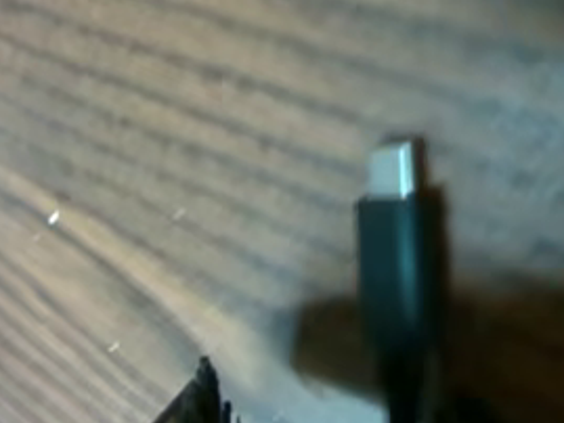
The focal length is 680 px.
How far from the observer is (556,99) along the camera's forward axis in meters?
0.08

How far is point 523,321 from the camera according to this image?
3.56 inches

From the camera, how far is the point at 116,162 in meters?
0.12

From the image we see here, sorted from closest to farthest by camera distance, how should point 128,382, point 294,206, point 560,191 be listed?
point 560,191 → point 294,206 → point 128,382

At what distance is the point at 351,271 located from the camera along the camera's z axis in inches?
4.02

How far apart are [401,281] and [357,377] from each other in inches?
0.76

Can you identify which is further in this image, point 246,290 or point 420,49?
point 246,290

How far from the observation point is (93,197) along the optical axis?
12.5cm

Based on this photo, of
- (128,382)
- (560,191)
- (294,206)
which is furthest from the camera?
(128,382)

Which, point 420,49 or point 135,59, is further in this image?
point 135,59

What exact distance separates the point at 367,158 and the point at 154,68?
0.131ft

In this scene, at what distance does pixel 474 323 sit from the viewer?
0.308 feet

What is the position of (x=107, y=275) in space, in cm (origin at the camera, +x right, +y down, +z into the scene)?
(-3.1, 1.1, 12.7)

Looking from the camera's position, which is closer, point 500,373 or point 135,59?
point 500,373

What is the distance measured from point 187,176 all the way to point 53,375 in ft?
0.18

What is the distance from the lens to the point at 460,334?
95 mm

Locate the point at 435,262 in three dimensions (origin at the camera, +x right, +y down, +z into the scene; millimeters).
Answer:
(22, 7, 94)

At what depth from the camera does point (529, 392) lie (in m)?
0.09

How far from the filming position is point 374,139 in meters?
0.10

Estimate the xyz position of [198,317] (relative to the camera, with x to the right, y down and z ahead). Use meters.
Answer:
(-0.014, 0.018, 0.118)

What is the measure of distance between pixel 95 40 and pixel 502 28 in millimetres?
69

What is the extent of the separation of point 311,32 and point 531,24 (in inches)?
1.23

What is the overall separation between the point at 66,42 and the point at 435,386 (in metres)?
0.08
